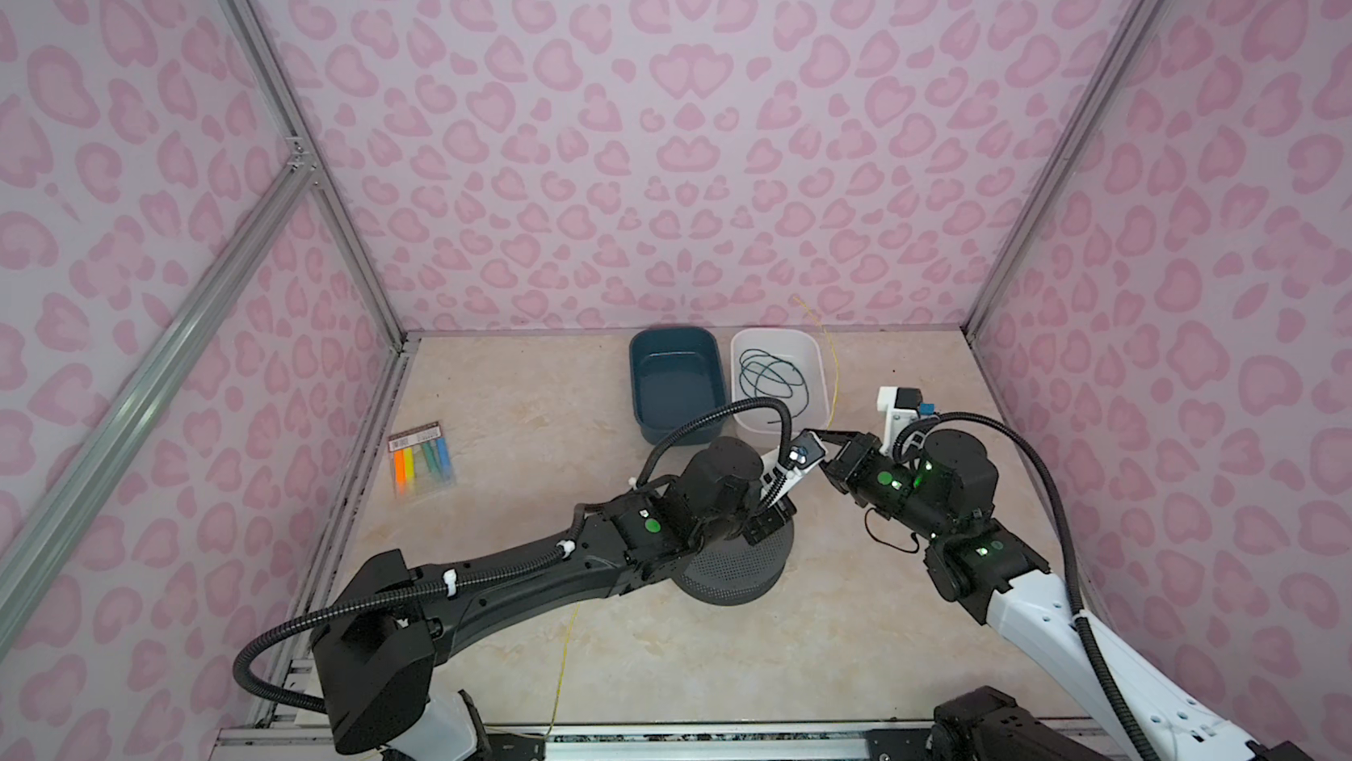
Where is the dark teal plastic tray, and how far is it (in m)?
(680, 372), 1.171 m
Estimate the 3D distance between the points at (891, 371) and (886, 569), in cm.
41.2
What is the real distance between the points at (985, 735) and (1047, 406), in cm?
64.4
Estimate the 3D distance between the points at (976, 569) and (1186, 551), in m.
0.467
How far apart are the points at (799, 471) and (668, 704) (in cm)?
40.0
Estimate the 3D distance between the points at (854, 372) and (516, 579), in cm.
87.5
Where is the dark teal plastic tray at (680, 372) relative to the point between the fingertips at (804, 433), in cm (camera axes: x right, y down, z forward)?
-14.1, -8.6, 40.1
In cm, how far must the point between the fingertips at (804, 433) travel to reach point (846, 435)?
6.0
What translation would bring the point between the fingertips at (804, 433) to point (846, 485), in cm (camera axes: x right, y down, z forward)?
2.3, 5.1, -9.6
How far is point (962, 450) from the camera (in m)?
0.591
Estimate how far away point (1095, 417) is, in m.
0.946
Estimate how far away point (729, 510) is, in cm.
58.3
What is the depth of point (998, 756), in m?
0.612
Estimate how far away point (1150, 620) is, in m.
0.844
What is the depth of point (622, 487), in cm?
100.7
